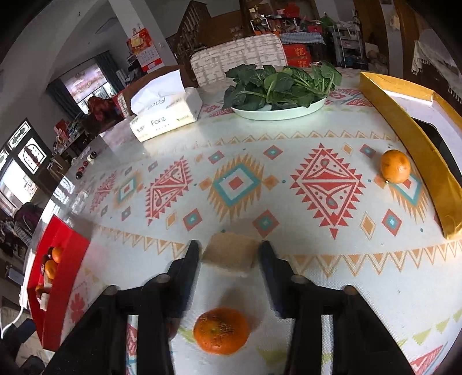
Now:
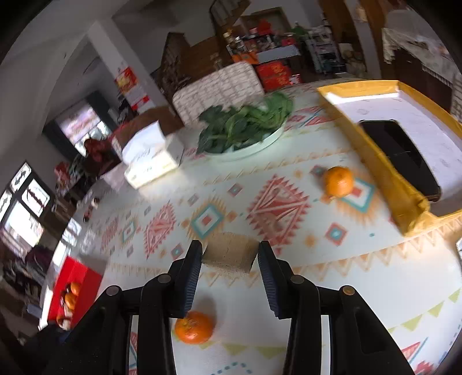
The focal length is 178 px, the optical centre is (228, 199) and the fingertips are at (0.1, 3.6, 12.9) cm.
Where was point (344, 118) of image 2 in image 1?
[396, 106]
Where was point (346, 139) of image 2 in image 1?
[390, 127]
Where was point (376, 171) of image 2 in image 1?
[423, 166]
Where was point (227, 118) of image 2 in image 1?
[266, 75]
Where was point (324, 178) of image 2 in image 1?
[380, 159]
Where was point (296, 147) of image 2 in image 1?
[340, 122]
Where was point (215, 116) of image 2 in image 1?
[249, 74]
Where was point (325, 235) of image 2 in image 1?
[382, 221]
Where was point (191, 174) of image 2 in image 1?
[213, 130]
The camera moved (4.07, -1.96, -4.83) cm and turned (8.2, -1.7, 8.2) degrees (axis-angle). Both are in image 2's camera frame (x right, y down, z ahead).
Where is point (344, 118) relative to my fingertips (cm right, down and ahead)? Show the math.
Same point in image 1: (396, 106)
Lens distortion: too large to triangulate
Depth ≈ 18.2 cm
Right of the camera ≈ 15.6 cm
Down from the camera ≈ -10.8 cm
From the fingertips = (right, down, depth) − fingertips = (15.6, -10.8, 18.2) − (0.1, 3.6, 12.9) = (15.5, -14.4, 5.3) cm
Would the fingertips close on that exact spot? no
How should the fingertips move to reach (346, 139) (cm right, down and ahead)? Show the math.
Same point in image 1: (390, 127)
Lens distortion: too large to triangulate
Depth ≈ 20.8 cm
Right of the camera ≈ 17.5 cm
Down from the camera ≈ -8.9 cm
From the fingertips = (right, down, depth) − fingertips = (17.5, -8.9, 20.8) − (0.1, 3.6, 12.9) = (17.4, -12.5, 7.9) cm
Would the fingertips close on that exact spot? no
